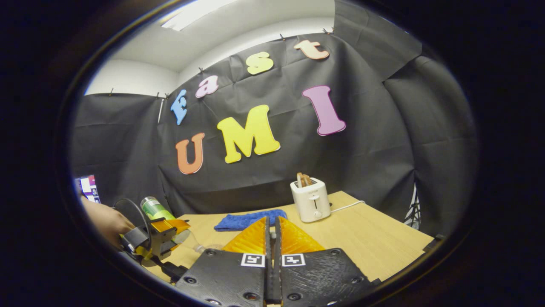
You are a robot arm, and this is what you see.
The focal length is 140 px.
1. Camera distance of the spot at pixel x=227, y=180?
73.6cm
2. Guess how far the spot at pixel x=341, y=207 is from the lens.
47.1cm
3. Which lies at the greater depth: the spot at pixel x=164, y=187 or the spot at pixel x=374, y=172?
the spot at pixel x=164, y=187
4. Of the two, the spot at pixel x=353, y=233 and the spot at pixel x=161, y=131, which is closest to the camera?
the spot at pixel x=353, y=233
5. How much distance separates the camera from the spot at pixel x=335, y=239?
29.0cm
